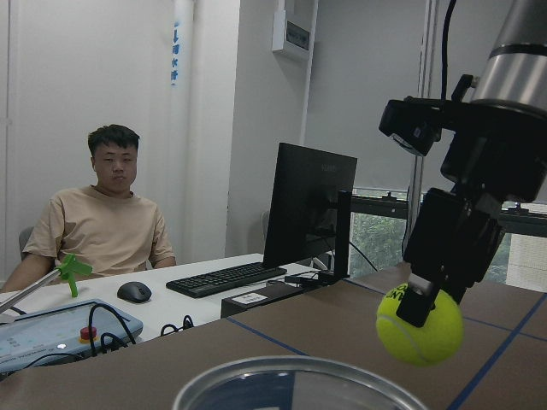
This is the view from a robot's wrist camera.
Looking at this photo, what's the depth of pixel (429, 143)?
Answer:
About 38.6 centimeters
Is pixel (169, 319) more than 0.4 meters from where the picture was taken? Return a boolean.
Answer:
True
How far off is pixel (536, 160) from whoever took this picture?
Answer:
About 30.1 centimeters
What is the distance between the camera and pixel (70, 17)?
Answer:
About 220.8 centimeters
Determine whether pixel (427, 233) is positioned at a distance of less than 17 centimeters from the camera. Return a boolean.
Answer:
False
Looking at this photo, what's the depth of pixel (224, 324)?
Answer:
About 69.6 centimeters
